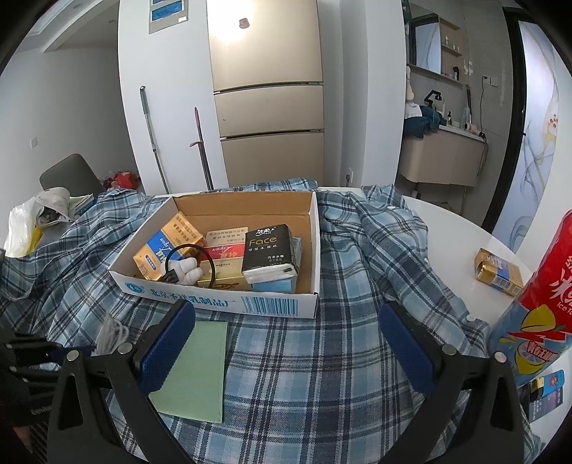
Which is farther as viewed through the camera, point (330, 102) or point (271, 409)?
point (330, 102)

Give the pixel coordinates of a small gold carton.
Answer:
[499,273]

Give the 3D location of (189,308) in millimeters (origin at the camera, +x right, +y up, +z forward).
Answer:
(-48, -35, 98)

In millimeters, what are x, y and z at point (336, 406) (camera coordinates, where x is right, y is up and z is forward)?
(40, -129, 129)

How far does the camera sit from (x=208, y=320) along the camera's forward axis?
0.20m

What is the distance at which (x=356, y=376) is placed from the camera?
5.78 inches

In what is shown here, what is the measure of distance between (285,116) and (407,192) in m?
1.32

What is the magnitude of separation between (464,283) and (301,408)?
24.4cm

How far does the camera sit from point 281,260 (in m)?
0.19

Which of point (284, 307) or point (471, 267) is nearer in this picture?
point (284, 307)

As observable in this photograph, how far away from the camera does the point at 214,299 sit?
0.19 meters

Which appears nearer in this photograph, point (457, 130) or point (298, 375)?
point (298, 375)

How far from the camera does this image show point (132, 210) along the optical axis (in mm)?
390

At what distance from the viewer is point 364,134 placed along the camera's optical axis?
108.8cm

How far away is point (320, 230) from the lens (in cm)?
30.6

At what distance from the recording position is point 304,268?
0.814ft

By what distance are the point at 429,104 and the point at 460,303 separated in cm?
177.7

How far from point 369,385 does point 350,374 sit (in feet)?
0.06
